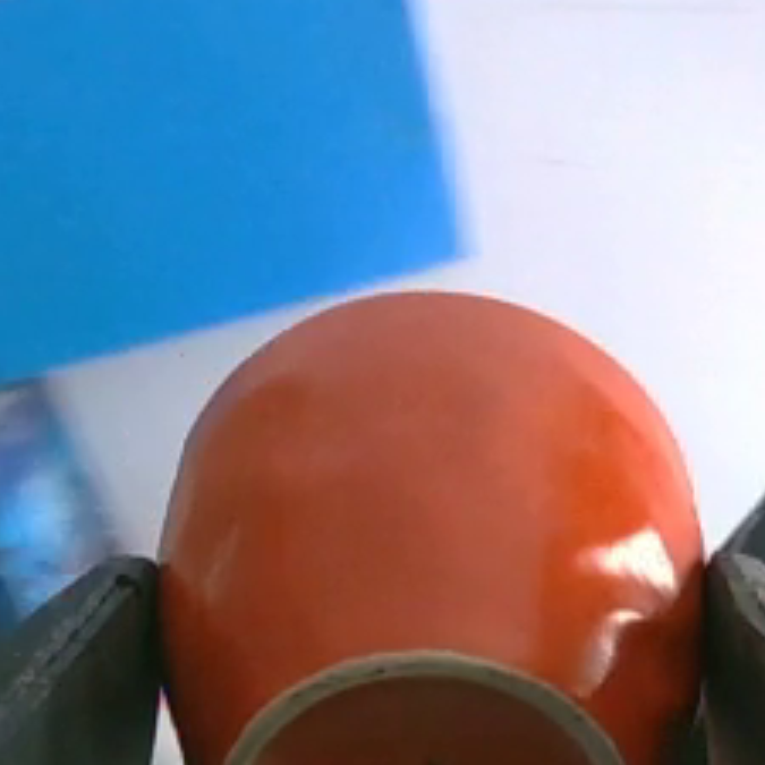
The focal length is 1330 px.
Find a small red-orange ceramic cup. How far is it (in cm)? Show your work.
Pixel: (436, 545)
Endpoints: (163, 633), (697, 648)
Size in pixels = √((697 − 163)² + (648 − 633)²) = 534 px
True size ≈ 5.2 cm
Distance = focal length × true size / size in pixels = 1330 × 5.2 / 534 = 13.0 cm
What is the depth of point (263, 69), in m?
0.708
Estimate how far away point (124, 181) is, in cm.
71.6
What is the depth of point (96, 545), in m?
0.787
